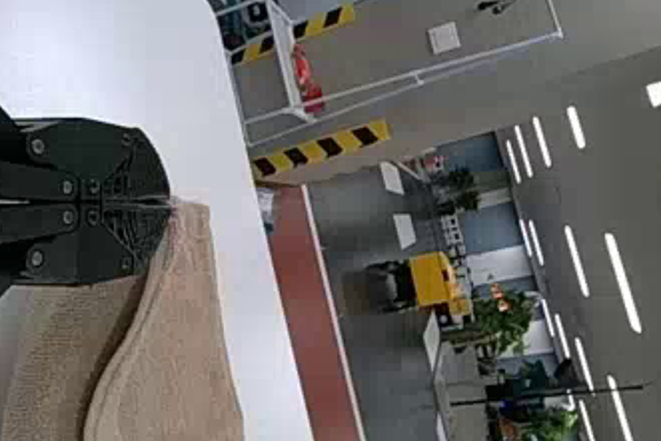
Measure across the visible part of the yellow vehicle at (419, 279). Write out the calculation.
Real size ≈ 53.8 cm
Opposite edges: (419, 256), (419, 306)
Size in pixels = 306 - 256 = 50 px
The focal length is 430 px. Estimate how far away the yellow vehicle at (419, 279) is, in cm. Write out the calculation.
Distance from the camera = focal length * real size / size in pixels = 430 * 53.8 / 50 = 462.7 cm
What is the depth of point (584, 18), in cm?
181.1
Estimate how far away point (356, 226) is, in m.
4.46
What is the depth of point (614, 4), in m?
1.77
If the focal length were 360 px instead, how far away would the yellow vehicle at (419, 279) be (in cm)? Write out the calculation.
Distance from the camera = focal length * real size / size in pixels = 360 * 53.8 / 50 = 387.4 cm
